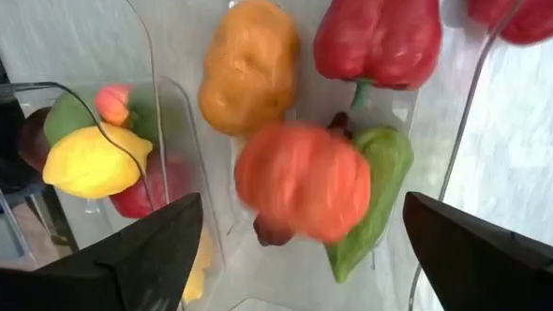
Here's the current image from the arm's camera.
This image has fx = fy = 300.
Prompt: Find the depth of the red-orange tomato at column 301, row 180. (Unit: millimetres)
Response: Roughly 165 millimetres from the viewpoint.

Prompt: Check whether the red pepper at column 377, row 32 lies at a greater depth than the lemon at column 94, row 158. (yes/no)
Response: no

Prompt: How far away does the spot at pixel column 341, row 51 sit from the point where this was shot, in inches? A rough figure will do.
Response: That's 6 inches.

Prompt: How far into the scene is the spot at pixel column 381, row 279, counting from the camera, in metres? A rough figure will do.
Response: Roughly 0.28 metres.

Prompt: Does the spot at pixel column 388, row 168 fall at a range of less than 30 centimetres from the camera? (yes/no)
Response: yes

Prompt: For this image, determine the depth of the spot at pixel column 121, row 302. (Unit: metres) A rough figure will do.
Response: 0.06 metres.

